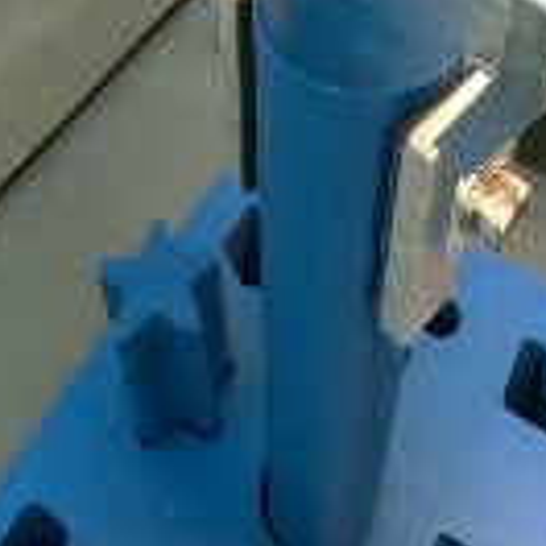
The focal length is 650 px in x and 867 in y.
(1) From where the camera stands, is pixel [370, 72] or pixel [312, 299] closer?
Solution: Closer: pixel [370, 72]
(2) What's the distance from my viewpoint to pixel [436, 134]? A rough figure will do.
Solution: Depth: 114 mm.
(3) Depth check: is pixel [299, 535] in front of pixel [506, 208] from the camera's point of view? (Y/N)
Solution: N
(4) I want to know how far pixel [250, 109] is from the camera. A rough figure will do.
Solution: Looks like 152 mm.
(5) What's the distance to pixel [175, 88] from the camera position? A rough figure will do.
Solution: 450 mm.
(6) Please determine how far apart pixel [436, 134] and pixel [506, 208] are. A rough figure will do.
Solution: That's roughly 16 mm.
